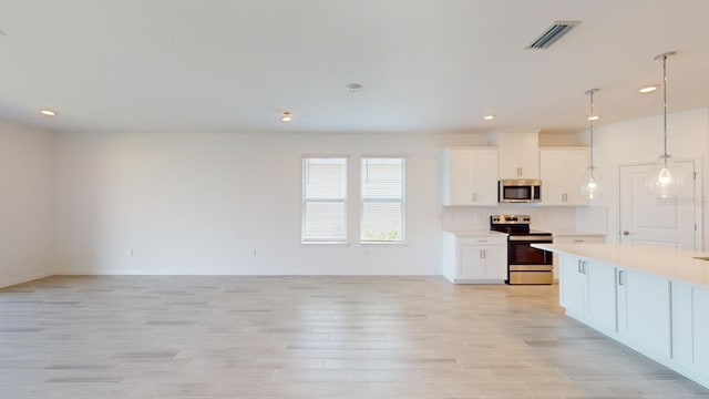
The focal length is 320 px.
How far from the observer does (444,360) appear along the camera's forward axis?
2.78m

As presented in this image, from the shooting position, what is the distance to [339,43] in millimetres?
2578

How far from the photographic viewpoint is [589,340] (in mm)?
3197

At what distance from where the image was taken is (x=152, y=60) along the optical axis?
2.91 metres

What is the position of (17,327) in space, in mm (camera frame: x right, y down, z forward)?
(-3638, 1380, 3463)

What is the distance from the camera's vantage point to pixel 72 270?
5.92 meters

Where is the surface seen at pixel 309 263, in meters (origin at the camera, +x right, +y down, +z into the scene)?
(-0.83, 1.18, 5.96)

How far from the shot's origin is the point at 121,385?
2.41 m

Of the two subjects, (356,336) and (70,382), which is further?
(356,336)

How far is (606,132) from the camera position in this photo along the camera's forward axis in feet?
17.7

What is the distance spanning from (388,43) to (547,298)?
4165 mm

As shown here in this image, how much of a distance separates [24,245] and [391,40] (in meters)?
6.82

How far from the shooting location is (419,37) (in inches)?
97.7

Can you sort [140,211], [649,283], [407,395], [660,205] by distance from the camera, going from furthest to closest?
[140,211]
[660,205]
[649,283]
[407,395]

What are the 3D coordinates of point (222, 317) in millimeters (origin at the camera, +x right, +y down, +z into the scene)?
(-1570, 1399, 3809)

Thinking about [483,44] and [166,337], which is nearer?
[483,44]

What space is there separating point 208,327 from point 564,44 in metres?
4.32

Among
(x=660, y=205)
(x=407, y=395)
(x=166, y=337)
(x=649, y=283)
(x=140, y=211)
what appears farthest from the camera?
(x=140, y=211)

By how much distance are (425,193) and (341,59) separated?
11.8 feet

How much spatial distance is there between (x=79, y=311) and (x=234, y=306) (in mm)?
1818

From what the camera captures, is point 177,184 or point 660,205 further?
point 177,184

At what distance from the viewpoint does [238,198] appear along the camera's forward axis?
596cm

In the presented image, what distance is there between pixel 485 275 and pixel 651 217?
8.30ft
